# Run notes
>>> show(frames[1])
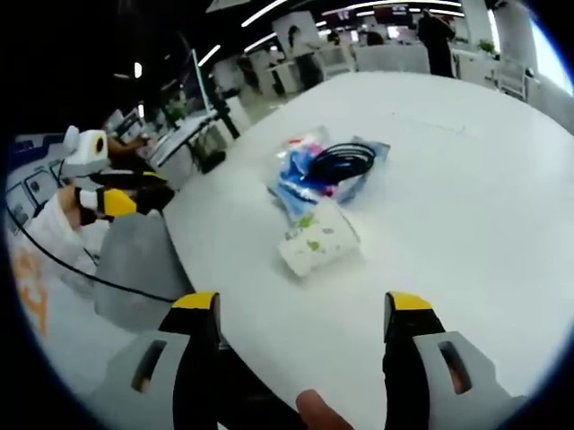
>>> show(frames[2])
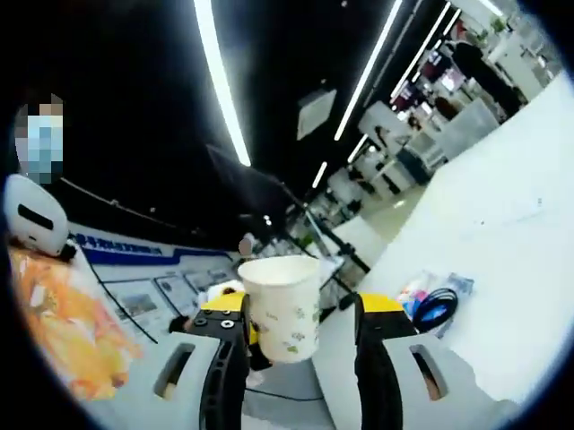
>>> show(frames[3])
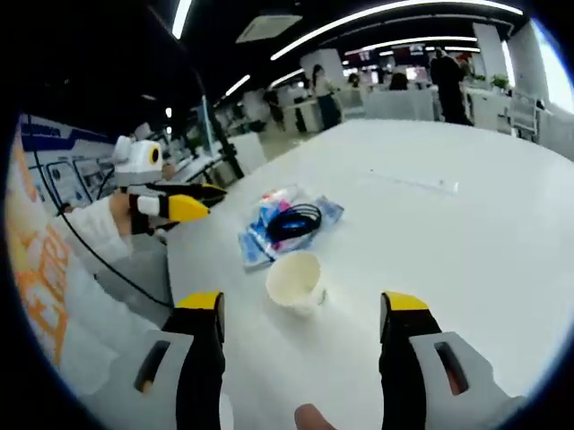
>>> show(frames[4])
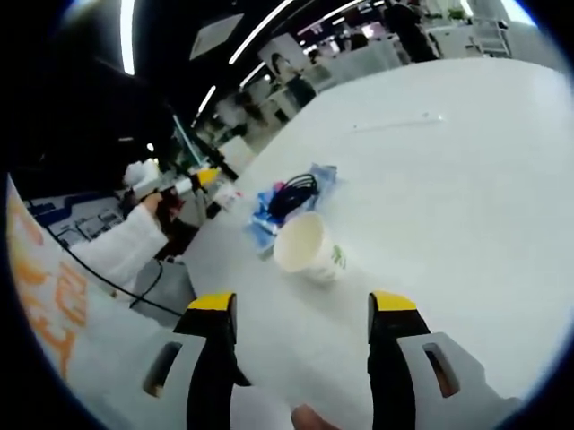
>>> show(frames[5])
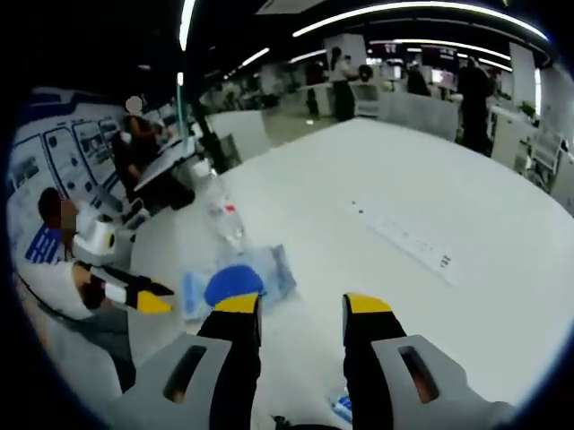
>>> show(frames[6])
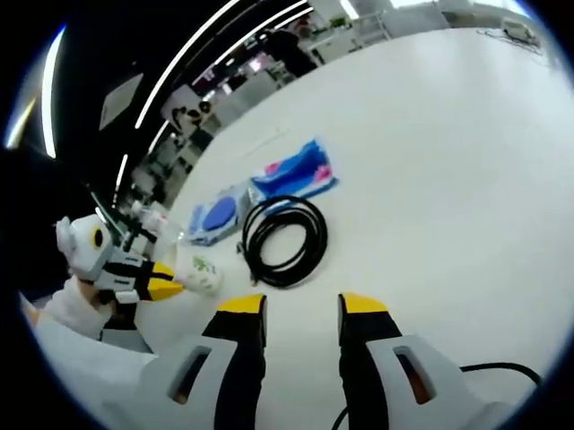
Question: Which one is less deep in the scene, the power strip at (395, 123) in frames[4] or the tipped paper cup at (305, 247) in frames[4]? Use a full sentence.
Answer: Depth-wise, of the power strip at (395, 123) in frames[4] and the tipped paper cup at (305, 247) in frames[4], the nearer is the tipped paper cup.

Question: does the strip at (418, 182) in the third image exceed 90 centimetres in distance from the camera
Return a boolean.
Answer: False

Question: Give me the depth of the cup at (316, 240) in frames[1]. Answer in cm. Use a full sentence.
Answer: The cup at (316, 240) in frames[1] lies at roughly 19.8 centimetres from the camera.

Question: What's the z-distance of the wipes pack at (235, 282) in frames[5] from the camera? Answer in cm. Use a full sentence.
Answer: The image puts the wipes pack at (235, 282) in frames[5] at a depth of 29.1 centimetres.

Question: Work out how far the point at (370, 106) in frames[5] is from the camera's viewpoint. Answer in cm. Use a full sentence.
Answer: Relative to the camera, the point at (370, 106) in frames[5] sits at a depth of 222.4 centimetres.

